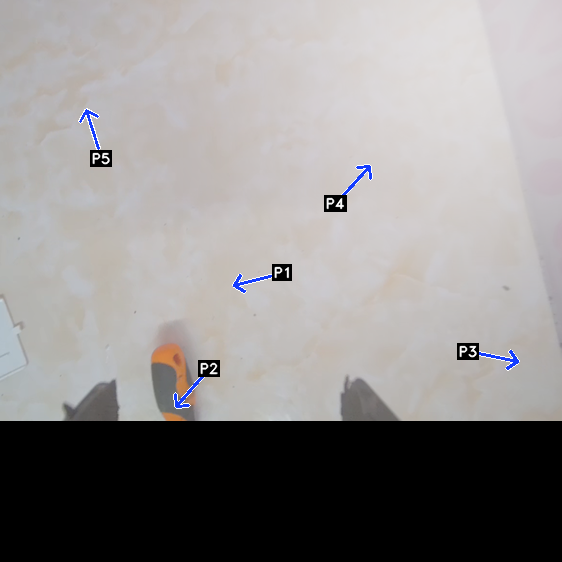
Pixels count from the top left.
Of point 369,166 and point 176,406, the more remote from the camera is point 369,166.
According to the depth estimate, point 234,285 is 23.9 cm from the camera.
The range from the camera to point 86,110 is 22.6 cm.
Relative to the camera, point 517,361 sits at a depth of 29.1 cm.
